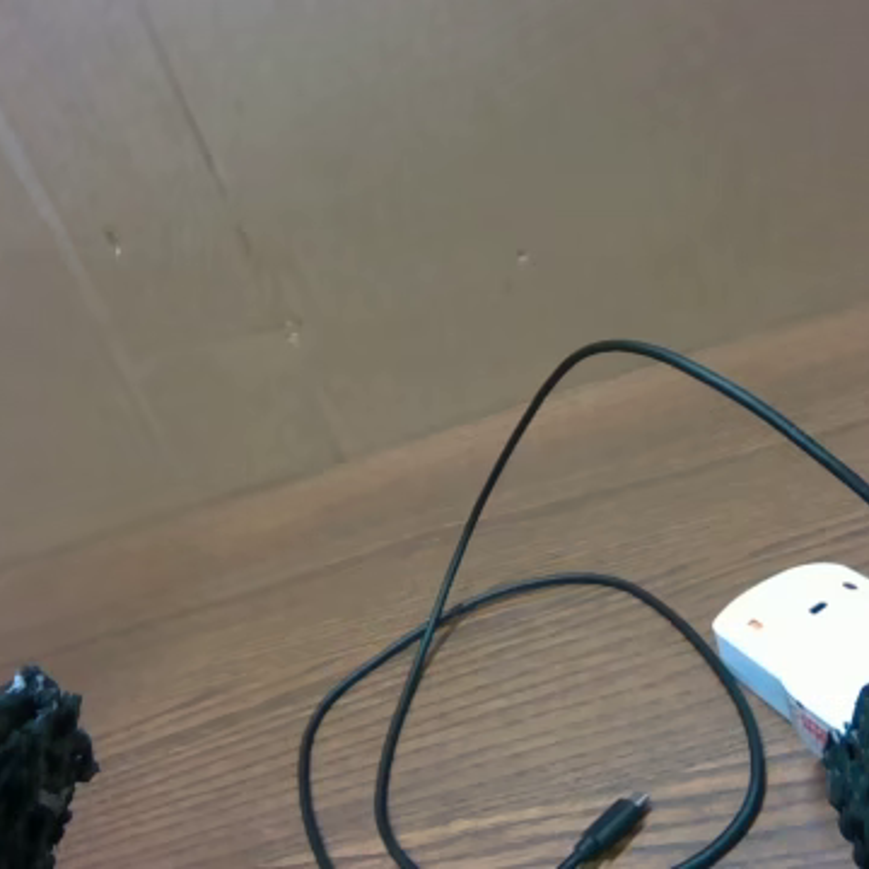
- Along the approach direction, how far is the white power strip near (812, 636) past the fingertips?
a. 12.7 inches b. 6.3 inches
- b
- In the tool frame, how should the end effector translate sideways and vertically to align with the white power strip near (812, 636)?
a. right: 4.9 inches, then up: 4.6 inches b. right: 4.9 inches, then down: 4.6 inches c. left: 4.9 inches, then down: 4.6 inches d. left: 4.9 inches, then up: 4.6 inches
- b
